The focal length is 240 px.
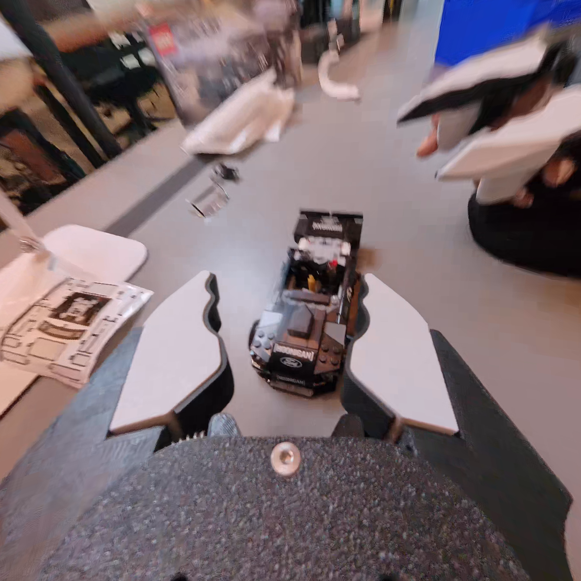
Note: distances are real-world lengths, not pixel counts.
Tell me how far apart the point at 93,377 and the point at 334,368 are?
0.424ft

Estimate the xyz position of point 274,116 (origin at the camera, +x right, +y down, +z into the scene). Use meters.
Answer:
(-0.028, -0.303, 0.423)

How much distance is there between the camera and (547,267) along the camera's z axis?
0.208 m

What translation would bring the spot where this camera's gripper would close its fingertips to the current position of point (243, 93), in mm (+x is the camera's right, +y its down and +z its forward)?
(-71, -295, 233)

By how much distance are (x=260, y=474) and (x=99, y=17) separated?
88.85 inches

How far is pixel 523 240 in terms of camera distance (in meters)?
0.214

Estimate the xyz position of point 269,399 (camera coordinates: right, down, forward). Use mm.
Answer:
(-16, 81, 182)

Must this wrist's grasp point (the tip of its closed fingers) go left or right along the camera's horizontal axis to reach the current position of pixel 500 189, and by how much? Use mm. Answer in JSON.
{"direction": "right", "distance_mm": 146}

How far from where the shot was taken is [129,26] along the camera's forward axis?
3.970ft

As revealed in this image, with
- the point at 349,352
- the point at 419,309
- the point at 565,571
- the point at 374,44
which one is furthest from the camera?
the point at 374,44

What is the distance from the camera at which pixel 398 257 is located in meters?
0.242

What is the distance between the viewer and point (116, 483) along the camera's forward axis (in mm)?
49

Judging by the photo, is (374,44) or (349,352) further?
(374,44)

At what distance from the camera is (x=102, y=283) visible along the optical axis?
25.8 centimetres

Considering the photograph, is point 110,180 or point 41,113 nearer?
point 110,180

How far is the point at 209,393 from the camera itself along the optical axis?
0.067m

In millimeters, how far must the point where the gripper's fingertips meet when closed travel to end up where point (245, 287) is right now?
110

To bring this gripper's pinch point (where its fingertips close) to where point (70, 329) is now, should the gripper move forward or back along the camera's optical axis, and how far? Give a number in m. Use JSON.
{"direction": "forward", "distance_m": 0.078}

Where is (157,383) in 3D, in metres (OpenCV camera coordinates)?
(-0.037, 0.026, 0.067)

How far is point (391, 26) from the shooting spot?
76.1 cm

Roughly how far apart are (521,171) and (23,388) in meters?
0.408

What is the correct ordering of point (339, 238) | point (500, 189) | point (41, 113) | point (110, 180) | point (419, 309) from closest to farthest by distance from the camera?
point (500, 189) < point (419, 309) < point (339, 238) < point (110, 180) < point (41, 113)

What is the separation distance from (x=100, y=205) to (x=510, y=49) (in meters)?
0.474

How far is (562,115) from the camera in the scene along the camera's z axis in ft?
0.436

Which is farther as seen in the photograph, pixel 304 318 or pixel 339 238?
pixel 339 238

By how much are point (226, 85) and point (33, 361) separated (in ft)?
1.705

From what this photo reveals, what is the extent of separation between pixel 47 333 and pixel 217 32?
50.1 cm
